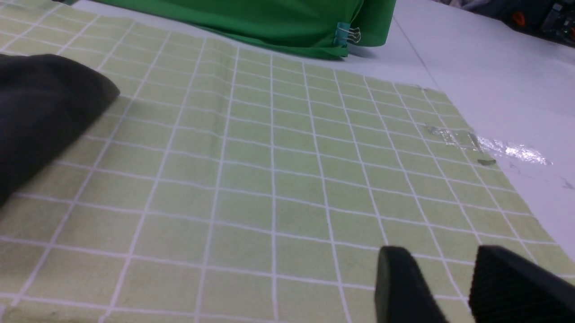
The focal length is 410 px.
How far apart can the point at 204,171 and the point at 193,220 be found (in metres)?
0.063

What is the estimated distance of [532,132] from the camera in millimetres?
633

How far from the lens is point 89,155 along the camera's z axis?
341mm

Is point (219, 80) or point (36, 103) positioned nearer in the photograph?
point (36, 103)

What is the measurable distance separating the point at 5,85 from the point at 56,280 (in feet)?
0.580

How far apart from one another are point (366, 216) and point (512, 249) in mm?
152

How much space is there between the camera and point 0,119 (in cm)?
29.1

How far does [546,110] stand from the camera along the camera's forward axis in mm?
732

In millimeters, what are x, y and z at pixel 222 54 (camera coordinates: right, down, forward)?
(-104, -161, 576)

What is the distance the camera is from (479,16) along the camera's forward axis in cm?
129.3

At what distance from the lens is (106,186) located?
318 millimetres

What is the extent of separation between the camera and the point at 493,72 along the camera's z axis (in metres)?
0.833

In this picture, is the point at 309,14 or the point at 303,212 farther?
the point at 309,14

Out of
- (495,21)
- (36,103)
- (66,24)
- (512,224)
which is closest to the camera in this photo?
(36,103)

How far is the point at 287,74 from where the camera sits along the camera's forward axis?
1.889 feet

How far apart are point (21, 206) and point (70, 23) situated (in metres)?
0.361

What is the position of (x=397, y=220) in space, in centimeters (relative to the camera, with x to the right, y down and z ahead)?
(9.4, 4.8, 37.8)

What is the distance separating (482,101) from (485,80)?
12.1 centimetres

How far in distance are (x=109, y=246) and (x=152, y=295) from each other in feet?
0.164

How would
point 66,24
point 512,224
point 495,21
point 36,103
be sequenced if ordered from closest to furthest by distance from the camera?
point 36,103, point 512,224, point 66,24, point 495,21

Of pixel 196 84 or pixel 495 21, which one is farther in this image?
pixel 495 21

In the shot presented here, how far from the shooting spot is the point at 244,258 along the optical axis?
0.971ft

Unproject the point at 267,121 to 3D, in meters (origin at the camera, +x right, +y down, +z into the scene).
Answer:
(-0.032, -0.054, 0.459)
